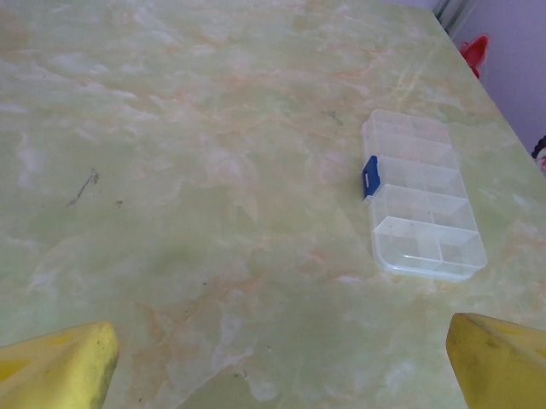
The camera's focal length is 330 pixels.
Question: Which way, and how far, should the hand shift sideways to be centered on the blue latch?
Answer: right 64 mm

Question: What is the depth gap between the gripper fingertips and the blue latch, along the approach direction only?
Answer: 144 mm

